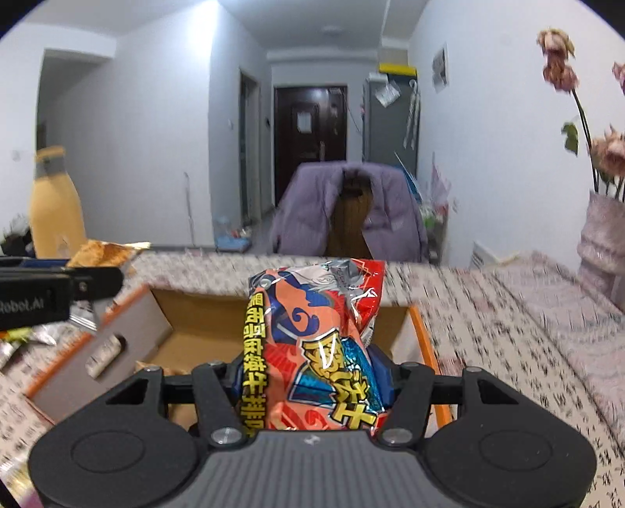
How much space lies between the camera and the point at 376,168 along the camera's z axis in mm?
1032

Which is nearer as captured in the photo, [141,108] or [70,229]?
[70,229]

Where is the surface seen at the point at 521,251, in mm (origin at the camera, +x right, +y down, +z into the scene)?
(789, -120, 895)

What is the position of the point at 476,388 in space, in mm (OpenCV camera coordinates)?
(48, 31, 72)

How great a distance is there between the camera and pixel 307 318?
128 mm

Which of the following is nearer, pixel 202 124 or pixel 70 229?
pixel 70 229

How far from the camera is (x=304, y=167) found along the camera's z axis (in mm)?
1112

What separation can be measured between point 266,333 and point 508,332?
39.0cm

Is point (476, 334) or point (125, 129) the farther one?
point (125, 129)

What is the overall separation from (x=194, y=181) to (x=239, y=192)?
33.76 inches

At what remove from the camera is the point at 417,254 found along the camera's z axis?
109.7 centimetres

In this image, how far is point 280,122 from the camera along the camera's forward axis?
4.135 meters

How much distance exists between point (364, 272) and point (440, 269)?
0.480 meters

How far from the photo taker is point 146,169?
2.460 meters

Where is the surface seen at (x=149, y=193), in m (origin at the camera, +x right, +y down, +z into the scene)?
(-1.697, -0.925, 2.565)

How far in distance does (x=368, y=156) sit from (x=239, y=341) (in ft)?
9.162

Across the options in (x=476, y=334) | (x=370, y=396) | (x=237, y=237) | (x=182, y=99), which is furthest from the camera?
(x=237, y=237)

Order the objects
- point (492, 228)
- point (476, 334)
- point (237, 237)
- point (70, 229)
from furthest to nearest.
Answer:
1. point (237, 237)
2. point (492, 228)
3. point (70, 229)
4. point (476, 334)

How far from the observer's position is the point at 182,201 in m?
2.590

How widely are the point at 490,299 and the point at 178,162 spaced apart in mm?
2821

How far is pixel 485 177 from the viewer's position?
1.194 metres

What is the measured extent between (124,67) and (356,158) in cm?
359.3

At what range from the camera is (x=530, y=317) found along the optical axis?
0.391 m
